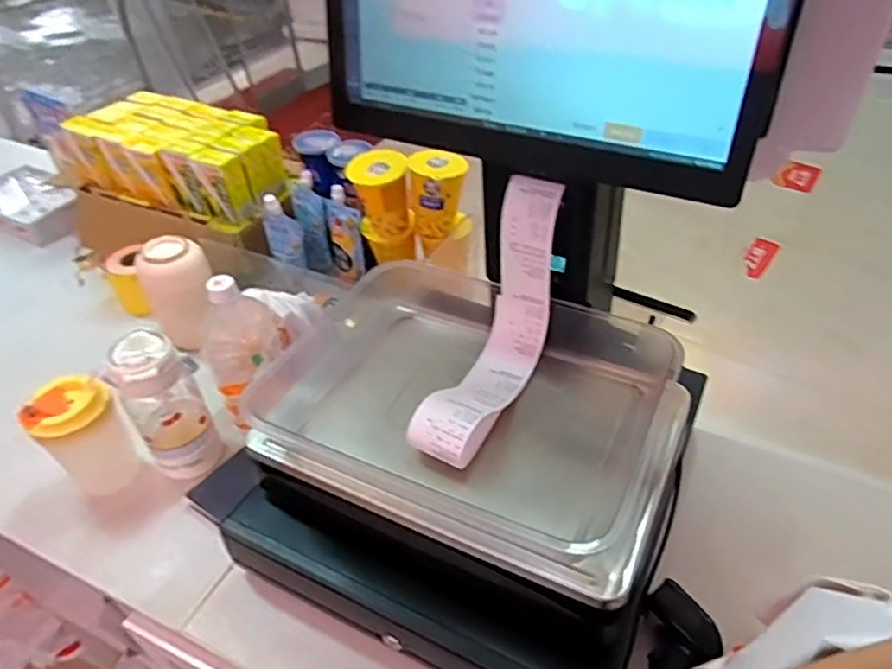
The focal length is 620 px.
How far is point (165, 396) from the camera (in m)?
0.68
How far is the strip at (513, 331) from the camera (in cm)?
62.5
